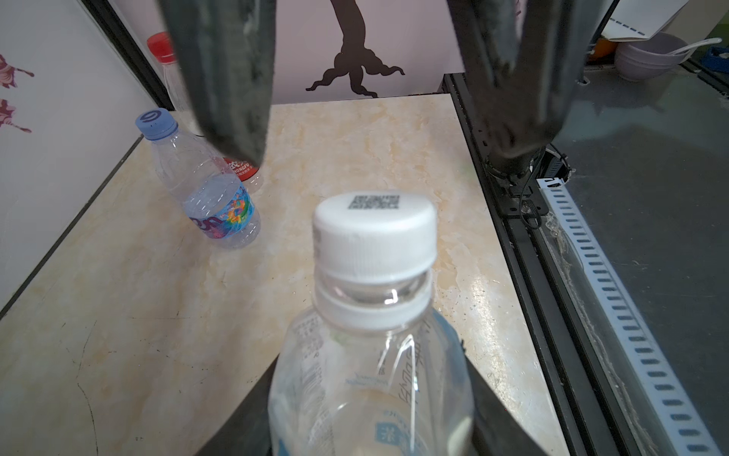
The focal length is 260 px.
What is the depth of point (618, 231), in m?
0.365
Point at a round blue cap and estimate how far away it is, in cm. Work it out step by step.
Location: (156, 122)
Endpoints: (147, 111), (166, 137)
Apparent size = √((166 - 147)² + (137 - 111)²) = 32 px
True size ≈ 3.1 cm
Distance = focal length · true size / apparent size = 260 · 3.1 / 32 = 25.2 cm
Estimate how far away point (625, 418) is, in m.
0.252
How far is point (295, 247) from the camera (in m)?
0.386
